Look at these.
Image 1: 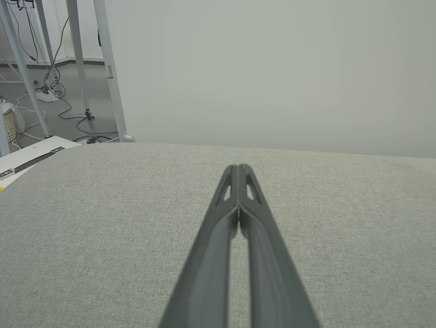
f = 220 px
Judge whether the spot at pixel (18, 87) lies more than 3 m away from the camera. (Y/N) N
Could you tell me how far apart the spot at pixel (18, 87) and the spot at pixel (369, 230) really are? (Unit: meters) approx. 2.287 m
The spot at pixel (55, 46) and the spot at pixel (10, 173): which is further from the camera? the spot at pixel (55, 46)
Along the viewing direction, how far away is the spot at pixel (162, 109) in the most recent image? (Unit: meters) approx. 0.625 m
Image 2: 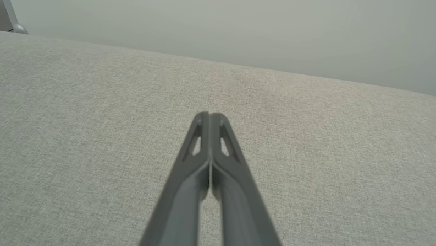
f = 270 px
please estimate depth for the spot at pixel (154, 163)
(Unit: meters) approx. 0.254 m
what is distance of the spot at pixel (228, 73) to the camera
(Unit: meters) approx. 0.388 m
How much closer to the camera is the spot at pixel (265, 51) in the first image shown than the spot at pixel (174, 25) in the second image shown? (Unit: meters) 0.076 m
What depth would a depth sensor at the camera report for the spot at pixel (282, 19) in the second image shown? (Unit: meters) approx. 0.526 m
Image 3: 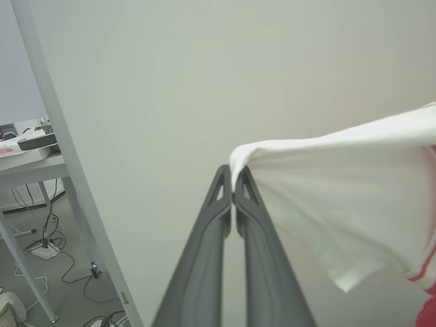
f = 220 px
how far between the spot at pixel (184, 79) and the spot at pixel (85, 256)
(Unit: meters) approx. 1.358 m
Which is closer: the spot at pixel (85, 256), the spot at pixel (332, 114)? the spot at pixel (332, 114)
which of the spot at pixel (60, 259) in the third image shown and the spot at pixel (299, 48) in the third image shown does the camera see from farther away the spot at pixel (60, 259) in the third image shown
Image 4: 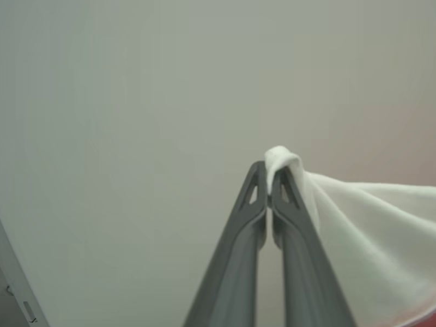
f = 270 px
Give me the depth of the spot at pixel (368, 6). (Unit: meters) approx. 0.192 m
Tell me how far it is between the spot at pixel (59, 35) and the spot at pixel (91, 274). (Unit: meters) approx. 0.224 m
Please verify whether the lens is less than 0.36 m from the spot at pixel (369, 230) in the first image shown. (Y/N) Y
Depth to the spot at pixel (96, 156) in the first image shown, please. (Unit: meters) approx. 0.389 m
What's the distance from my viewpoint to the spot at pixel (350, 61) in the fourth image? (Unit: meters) approx. 0.206 m
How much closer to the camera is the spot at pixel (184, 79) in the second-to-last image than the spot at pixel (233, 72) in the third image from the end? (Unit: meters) 0.073 m
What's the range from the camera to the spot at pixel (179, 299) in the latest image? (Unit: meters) approx. 0.290 m
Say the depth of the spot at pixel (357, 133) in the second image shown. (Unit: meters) approx. 0.326 m
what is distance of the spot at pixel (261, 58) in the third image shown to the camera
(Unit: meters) approx. 0.314 m
